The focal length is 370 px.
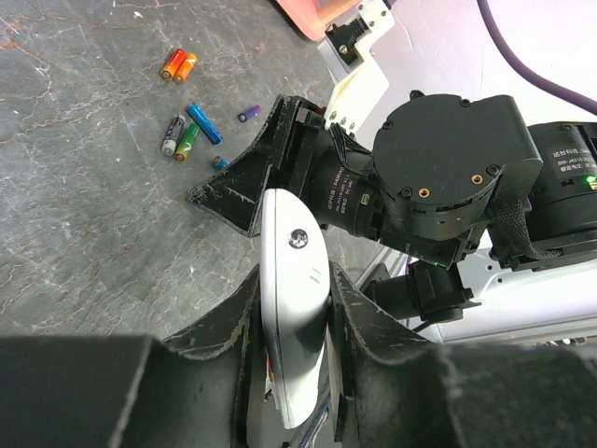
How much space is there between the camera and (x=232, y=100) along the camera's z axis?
1.350ft

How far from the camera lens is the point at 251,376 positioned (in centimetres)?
7.7

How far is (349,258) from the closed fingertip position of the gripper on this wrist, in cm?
40.6

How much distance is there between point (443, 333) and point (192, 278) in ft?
2.45

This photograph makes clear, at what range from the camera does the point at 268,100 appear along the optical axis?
19.07 inches

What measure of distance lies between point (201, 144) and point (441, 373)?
0.34m

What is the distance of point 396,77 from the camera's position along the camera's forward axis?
2.440 feet

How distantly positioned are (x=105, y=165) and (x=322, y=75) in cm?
55.8

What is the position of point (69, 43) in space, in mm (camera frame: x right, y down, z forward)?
(-165, -128, 255)

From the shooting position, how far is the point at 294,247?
0.326 feet

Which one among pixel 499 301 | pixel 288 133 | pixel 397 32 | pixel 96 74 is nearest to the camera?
pixel 288 133

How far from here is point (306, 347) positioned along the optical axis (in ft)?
0.35

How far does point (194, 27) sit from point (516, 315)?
819mm

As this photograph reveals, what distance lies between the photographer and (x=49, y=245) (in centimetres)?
20.4

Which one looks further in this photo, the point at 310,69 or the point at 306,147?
the point at 310,69

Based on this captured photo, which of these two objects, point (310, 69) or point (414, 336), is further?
point (310, 69)

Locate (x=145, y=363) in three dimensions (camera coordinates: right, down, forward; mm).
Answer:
(-14, 12, 33)

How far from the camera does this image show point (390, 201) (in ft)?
0.58

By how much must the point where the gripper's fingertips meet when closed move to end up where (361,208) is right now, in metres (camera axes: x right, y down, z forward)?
(0.039, -0.030, 0.089)

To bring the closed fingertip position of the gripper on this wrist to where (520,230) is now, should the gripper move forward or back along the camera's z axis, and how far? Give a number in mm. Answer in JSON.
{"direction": "forward", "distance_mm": 48}

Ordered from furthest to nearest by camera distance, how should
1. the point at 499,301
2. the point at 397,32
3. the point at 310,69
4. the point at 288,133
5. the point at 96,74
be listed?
the point at 499,301
the point at 397,32
the point at 310,69
the point at 96,74
the point at 288,133

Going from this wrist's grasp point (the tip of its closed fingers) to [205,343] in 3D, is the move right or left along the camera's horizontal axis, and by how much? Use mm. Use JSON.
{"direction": "left", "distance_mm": 17}

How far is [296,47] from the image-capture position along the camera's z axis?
0.64 metres

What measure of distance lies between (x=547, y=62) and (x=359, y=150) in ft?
1.98

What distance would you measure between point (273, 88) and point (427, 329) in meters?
0.52

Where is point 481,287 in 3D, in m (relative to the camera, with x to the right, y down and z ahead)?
(0.215, 0.075, 0.440)

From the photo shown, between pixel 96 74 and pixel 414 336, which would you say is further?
pixel 96 74
